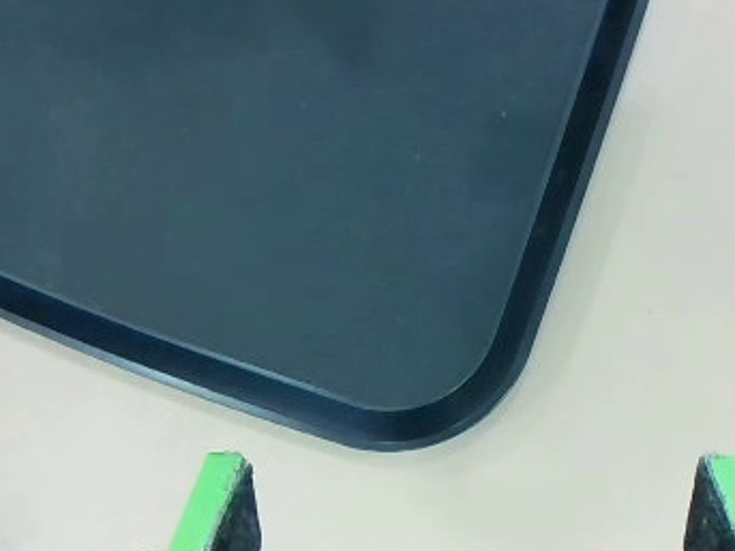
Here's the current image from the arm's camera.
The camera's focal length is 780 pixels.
the point at (697, 91) distance to camera = 12 inches
depth at the point at (665, 153) = 12 inches
the point at (485, 247) camera distance = 12 inches
distance camera to the point at (605, 500) = 13 inches
